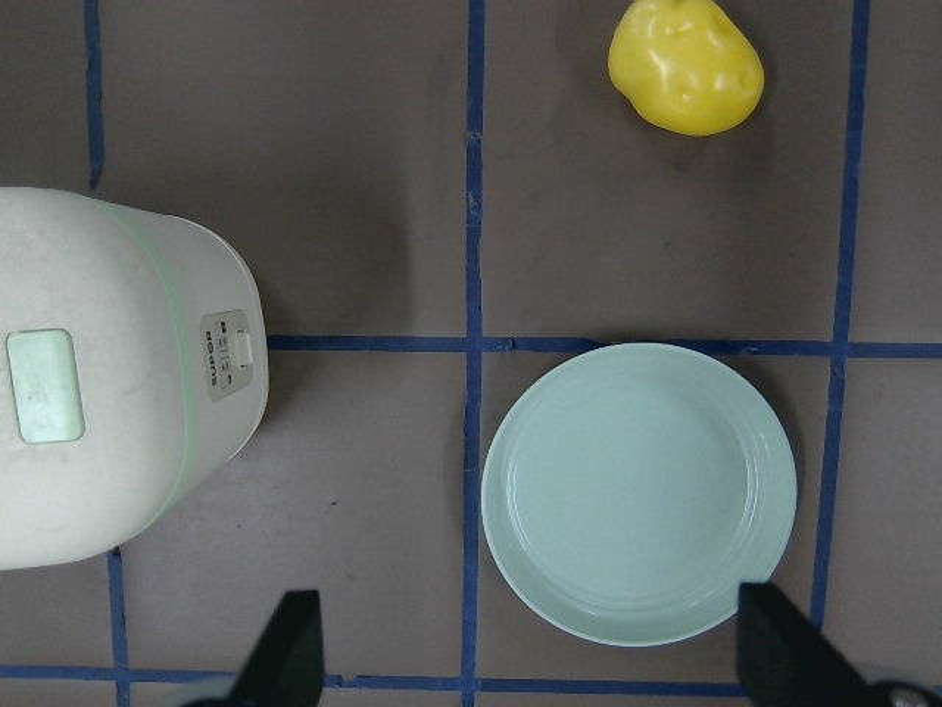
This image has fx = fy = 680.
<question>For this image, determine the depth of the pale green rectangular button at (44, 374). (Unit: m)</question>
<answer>around 0.267 metres</answer>
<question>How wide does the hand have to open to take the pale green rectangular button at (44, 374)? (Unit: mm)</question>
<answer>around 25 millimetres</answer>
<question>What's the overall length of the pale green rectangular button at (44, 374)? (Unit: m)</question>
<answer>around 0.044 metres</answer>
